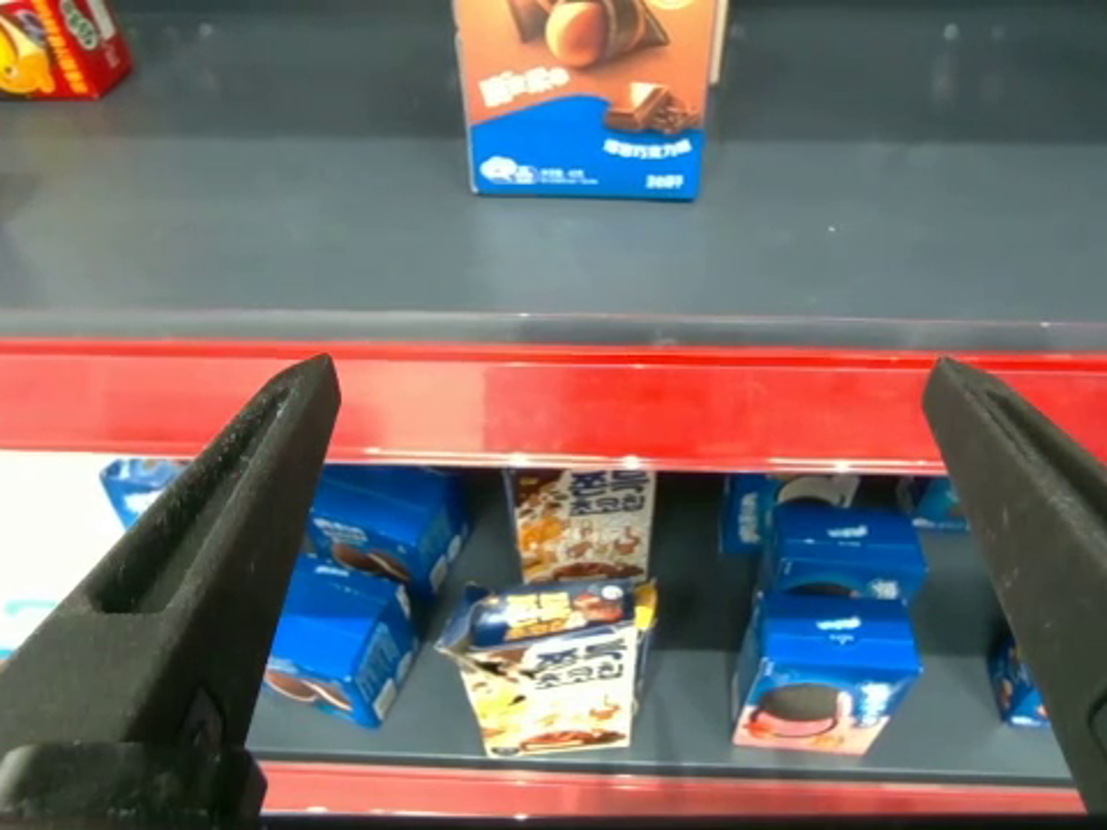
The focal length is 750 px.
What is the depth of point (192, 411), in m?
0.24
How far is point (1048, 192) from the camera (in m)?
0.28
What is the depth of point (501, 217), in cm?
26.9
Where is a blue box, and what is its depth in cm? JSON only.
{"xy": [591, 93], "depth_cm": 25.0}
